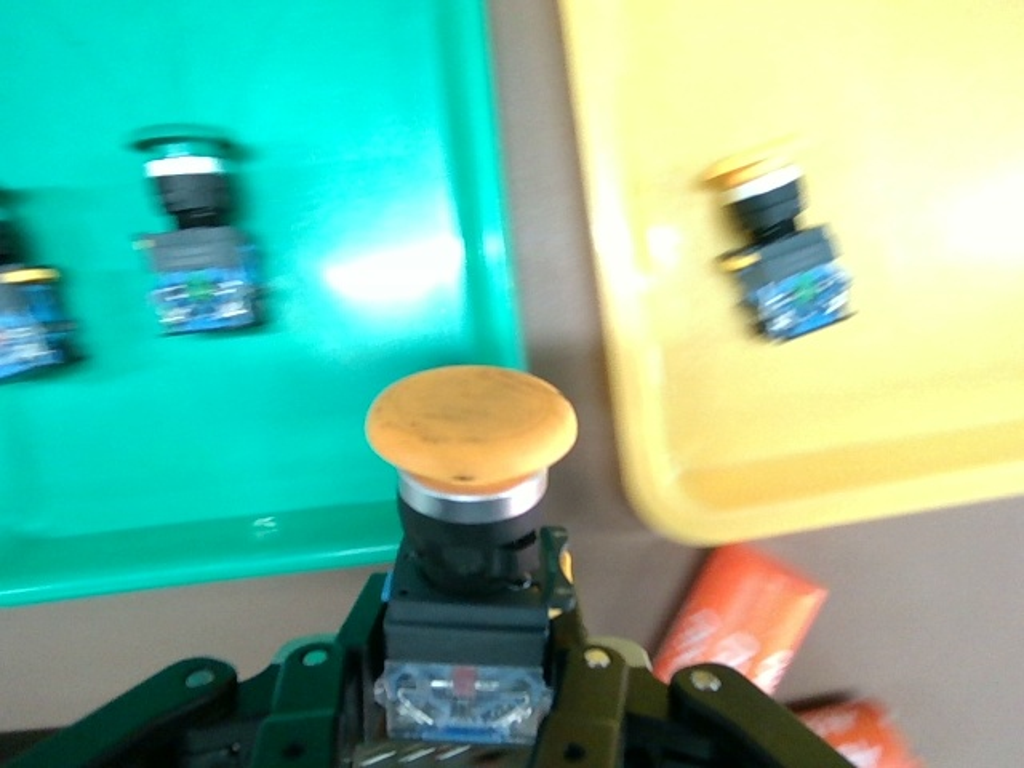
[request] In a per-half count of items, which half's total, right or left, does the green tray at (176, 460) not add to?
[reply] right
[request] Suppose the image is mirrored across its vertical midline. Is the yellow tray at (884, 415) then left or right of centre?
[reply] left
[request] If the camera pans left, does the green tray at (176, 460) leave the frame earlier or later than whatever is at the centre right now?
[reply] later
